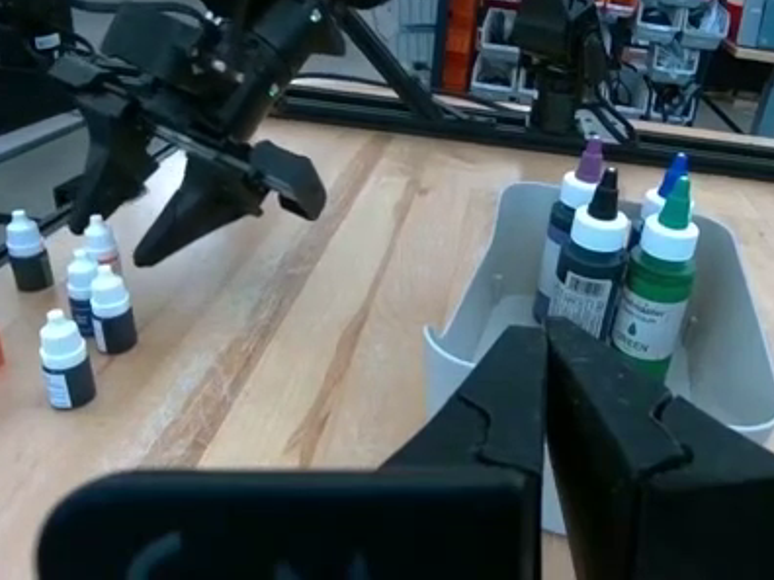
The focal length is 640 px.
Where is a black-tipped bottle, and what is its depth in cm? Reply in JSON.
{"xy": [597, 256], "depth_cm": 32.1}
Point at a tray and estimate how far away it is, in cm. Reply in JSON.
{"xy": [722, 375], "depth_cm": 32.5}
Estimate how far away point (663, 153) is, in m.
0.70
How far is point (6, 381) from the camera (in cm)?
30.6
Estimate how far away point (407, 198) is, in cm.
55.3
